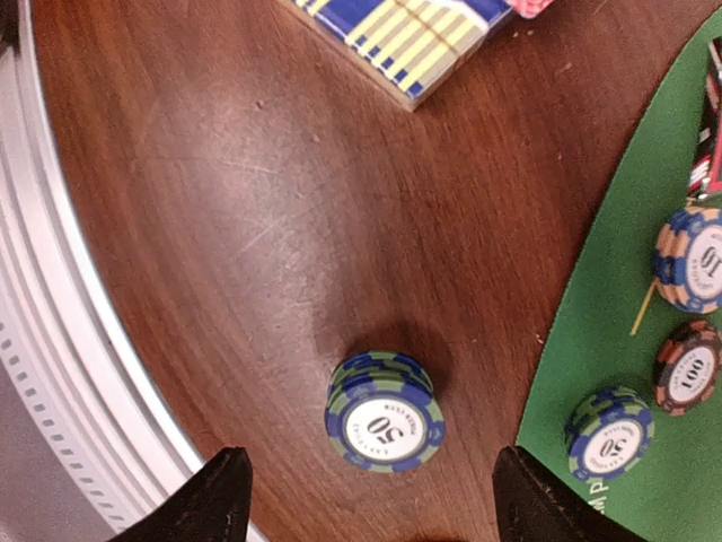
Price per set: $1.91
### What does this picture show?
A top-down view of a dark wooden table with stacks of poker chips, some of them on a green surface at the right, a patterned box at the top, and dark gripper tips at the bottom edge.

### So how far is point (77, 141) from the green mat near (632, 340)? Tell me briefly.
~0.245 metres

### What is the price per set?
The price per set is $1.91.

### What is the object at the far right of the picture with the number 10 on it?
It is a stack of blue and tan poker chips.

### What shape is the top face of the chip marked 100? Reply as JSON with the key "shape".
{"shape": "round"}

### Length of the straight line joining point (349, 227) and point (544, 73)? Tell me briefly.
Around 0.085 metres, point to point.

